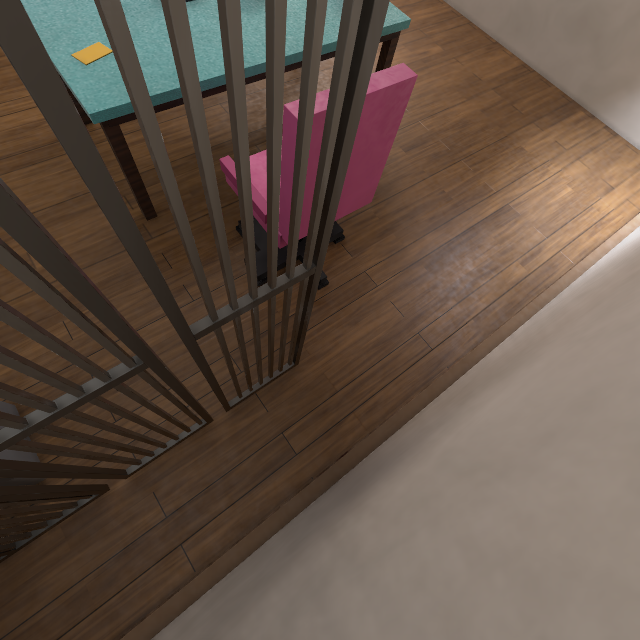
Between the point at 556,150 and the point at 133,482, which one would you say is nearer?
the point at 133,482

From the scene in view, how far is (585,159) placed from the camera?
10.131 ft

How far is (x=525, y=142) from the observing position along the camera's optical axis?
307.7 centimetres

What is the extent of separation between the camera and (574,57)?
10.772ft

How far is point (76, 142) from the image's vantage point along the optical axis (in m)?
0.375

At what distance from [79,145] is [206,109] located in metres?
2.823

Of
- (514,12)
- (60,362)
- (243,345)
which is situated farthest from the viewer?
(514,12)

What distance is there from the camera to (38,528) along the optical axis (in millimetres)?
1401

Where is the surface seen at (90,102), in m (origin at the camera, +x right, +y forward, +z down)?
(-1.024, 1.576, -0.970)

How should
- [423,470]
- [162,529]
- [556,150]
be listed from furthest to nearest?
[556,150], [162,529], [423,470]

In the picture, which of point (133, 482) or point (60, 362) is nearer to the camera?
point (133, 482)

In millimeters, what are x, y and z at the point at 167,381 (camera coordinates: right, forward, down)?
(-442, 1025, 178)

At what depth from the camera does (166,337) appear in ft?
6.384

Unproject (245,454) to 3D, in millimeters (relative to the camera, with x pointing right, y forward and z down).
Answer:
(-370, 1753, 668)

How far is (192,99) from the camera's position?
42.1cm

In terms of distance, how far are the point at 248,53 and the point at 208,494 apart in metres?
2.246

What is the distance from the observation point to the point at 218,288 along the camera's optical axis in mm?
2111

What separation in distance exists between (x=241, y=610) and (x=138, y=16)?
264.0 centimetres

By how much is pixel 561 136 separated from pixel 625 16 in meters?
0.942

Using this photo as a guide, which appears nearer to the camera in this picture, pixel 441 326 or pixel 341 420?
pixel 341 420

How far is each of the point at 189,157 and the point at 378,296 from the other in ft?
5.450

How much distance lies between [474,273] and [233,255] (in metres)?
1.610

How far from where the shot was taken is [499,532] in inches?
15.02
